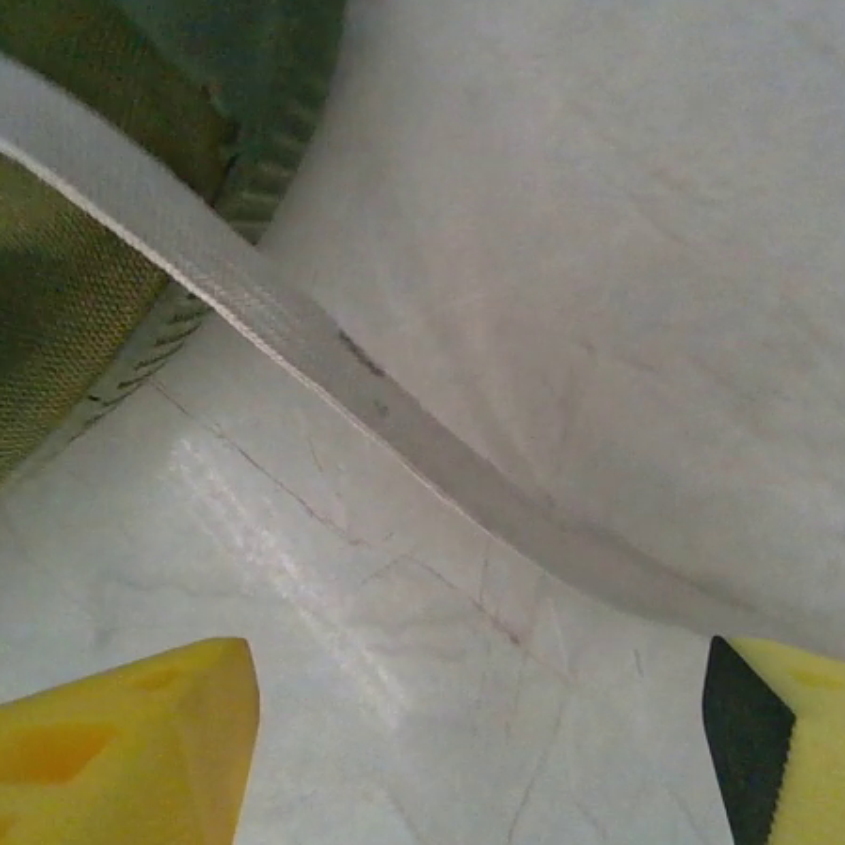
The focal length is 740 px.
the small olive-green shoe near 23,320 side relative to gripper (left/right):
left
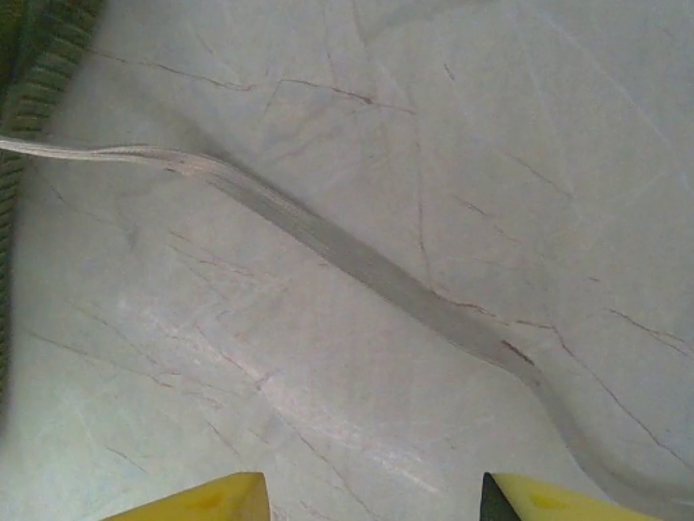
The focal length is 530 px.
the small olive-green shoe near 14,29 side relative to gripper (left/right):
left
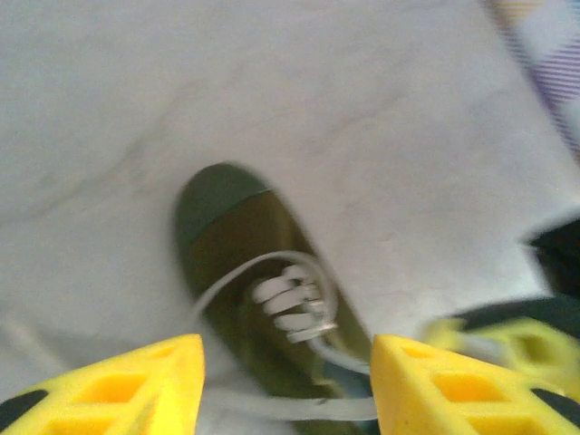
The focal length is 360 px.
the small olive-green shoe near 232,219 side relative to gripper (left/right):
left
